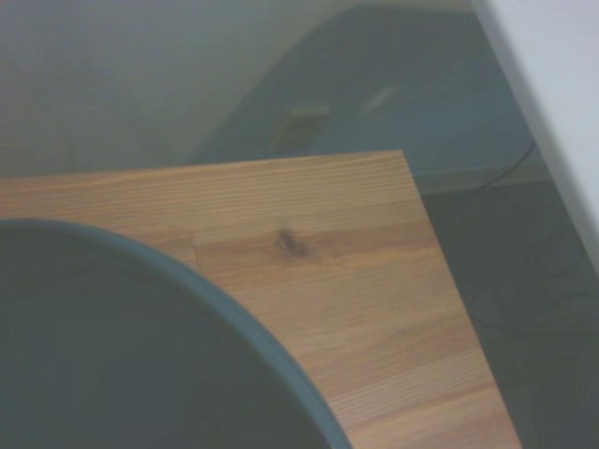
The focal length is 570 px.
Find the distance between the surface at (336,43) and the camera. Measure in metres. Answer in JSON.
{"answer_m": 0.74}

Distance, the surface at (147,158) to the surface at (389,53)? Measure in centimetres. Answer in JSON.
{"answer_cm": 39}

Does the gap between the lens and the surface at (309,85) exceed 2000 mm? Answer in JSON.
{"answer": false}

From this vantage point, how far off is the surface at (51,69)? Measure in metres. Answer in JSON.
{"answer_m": 0.64}

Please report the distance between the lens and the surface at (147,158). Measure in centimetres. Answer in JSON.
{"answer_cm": 88}

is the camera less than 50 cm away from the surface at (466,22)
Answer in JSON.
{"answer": false}

